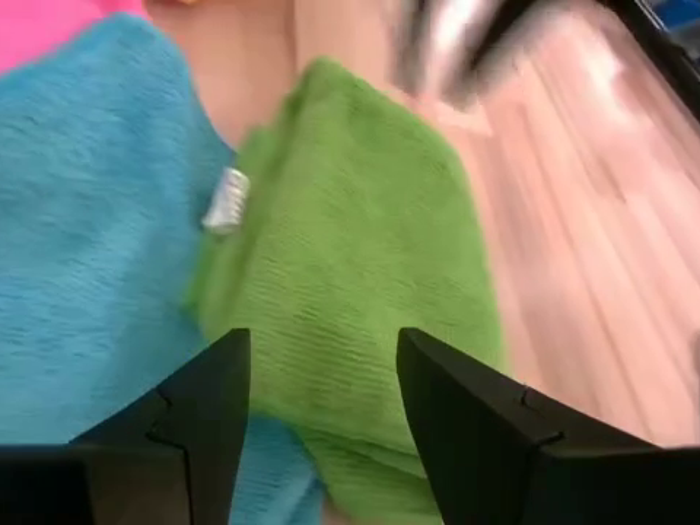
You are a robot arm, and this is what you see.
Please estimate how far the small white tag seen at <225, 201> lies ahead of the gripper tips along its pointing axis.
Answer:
0.071 metres.
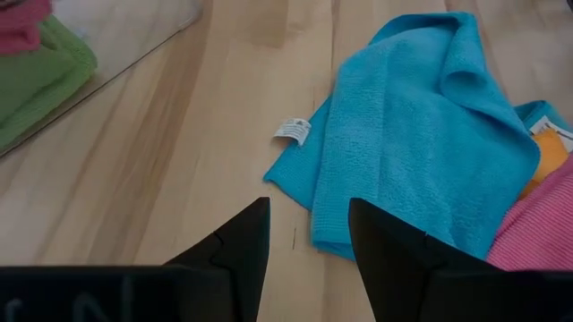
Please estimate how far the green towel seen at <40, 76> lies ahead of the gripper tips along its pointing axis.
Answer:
0.084 metres.
